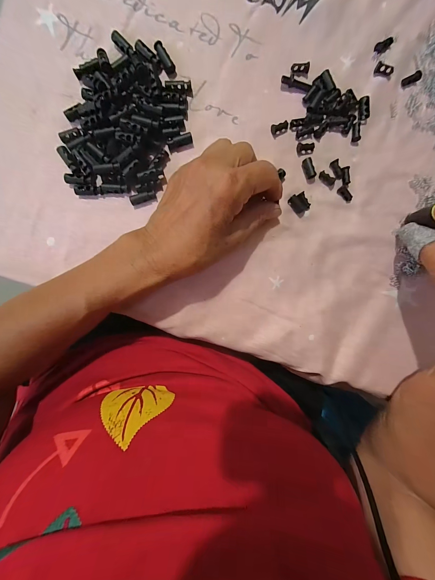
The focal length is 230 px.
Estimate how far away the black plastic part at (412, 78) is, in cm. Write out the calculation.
Edge pixels: (400, 86), (422, 73)
True span ≈ 2.5 cm
Span in pixels = √((422 - 400)² + (86 - 73)²) = 26 px
Depth = focal length · true span / span in pixels = 230 · 2.5 / 26 = 22.1 cm
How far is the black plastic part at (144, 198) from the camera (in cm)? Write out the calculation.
Edge pixels: (130, 201), (156, 194)
True span ≈ 2.6 cm
Span in pixels = √((156 - 130)² + (201 - 194)²) = 27 px
Depth = focal length · true span / span in pixels = 230 · 2.6 / 27 = 22.1 cm
